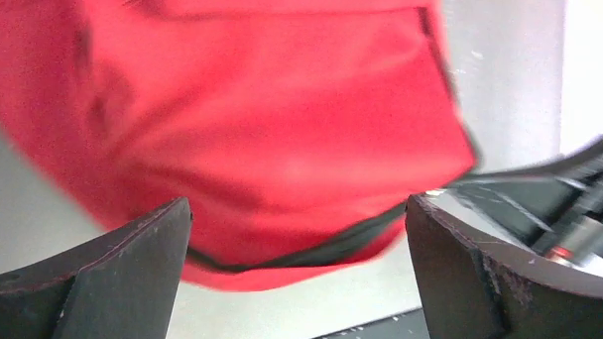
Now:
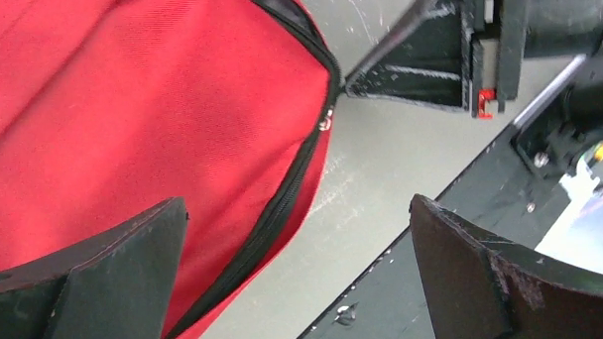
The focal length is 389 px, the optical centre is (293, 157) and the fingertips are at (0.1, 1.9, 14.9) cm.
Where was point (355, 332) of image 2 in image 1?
out of view
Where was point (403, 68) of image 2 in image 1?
[508, 199]
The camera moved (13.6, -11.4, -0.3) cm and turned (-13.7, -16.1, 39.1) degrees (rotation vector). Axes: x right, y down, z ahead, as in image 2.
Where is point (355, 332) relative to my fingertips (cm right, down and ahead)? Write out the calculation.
Match in image 1: out of view, so can't triangulate
Depth ~ 33.1 cm
Right of the camera ~ 5.3 cm
Down from the camera ~ 15.1 cm
From the fingertips = (right, down, depth) - fingertips = (5.3, 15.1, 33.1) - (0.1, 1.9, 14.9) = (5.2, 13.2, 18.2) cm
Between the fingers? no
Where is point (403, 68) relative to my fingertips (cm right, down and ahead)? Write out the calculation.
Match in image 1: (508, 199)
Lens distortion: small
Corrected for the turn = (508, 199) rotated by (13.7, 16.1, -39.1) degrees = (626, -122)
Shift in x = 626 - 403 = 223 px
Pixels from centre = 626 - 293 = 333 px
Depth = (focal length * move right - pixels from centre * move ahead) / shift = (389 * 13.6 - 333 * (-0.3)) / 223 = (5290.4 - (-99.9)) / 223 = 5390.3 / 223 = 24.2 cm
Right of the camera = (x - centre x) * depth / focal length = (403 - 293) * 24.2 / 389 = 6.8 cm
Down from the camera = (y - centre y) * depth / focal length = (68 - 157) * 24.2 / 389 = -5.5 cm
From the fingertips = (right, down, depth) - fingertips = (6.8, -5.5, 24.2) - (0.1, 1.9, 14.9) = (6.7, -7.4, 9.3) cm
Between the fingers? no
